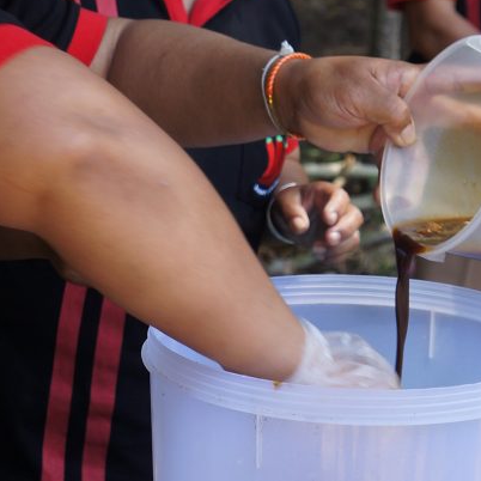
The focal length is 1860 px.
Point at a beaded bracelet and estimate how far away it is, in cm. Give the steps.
Position in the image: (272, 80)
Endpoints: (269, 121), (284, 41)
Size in pixels = √((284 - 269)² + (121 - 41)²) = 81 px
Actual size ≈ 7.3 cm
Depth = focal length × actual size / size in pixels = 1860 × 7.3 / 81 = 167.6 cm
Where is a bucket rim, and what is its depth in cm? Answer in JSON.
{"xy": [376, 400], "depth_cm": 130.2}
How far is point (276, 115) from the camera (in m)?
1.665
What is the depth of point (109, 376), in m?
1.963
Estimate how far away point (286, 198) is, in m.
2.088
